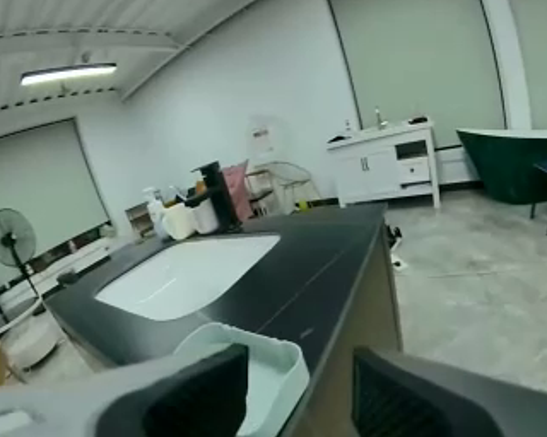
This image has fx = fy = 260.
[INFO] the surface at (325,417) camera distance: 0.205 m
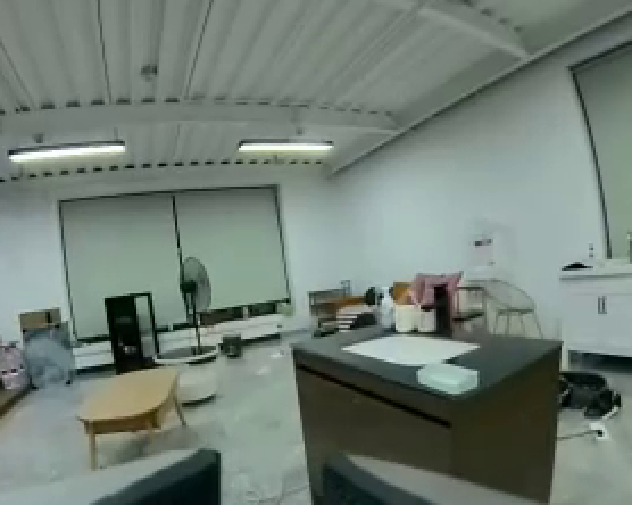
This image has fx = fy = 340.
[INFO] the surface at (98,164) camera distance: 4.268 m
